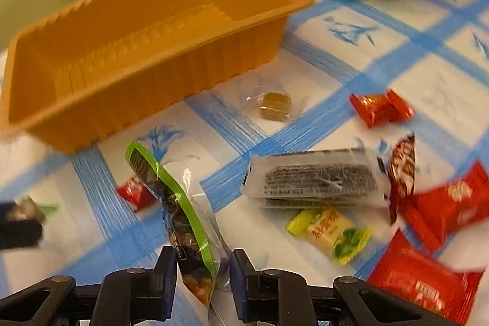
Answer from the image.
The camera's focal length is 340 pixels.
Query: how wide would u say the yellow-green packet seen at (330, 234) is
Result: ~0.024 meters
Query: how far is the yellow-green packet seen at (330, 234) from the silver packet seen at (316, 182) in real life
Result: ~0.030 meters
